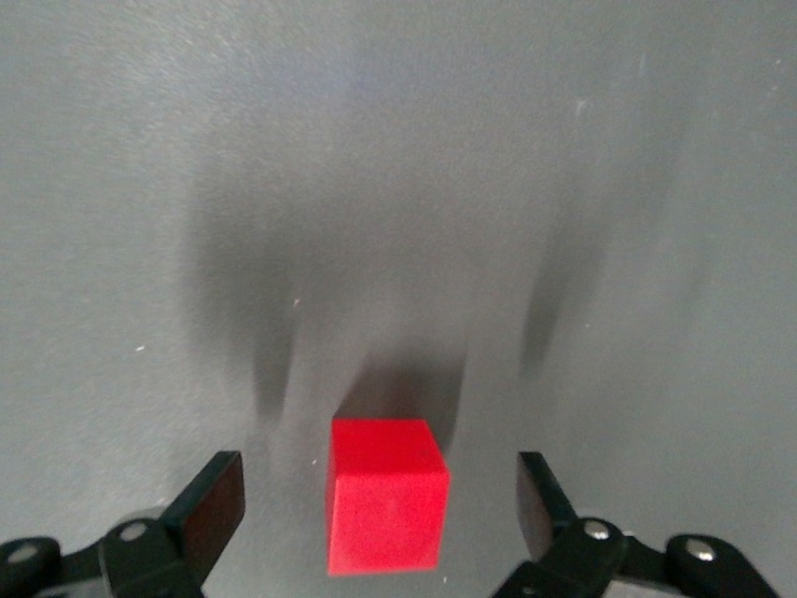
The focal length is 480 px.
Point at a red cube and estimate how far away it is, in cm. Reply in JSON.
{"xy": [389, 472], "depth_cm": 13.6}
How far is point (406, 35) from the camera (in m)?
0.142
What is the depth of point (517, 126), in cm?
15.4
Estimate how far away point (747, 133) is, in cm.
16.8
